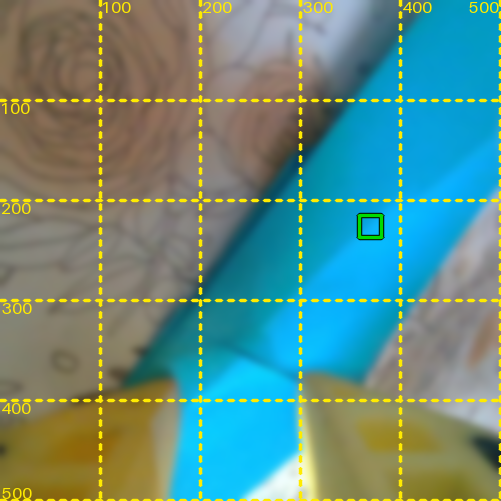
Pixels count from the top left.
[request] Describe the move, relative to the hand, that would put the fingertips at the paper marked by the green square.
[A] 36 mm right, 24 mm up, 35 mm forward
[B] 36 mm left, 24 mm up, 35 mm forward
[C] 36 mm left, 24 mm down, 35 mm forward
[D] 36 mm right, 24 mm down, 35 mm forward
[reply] A
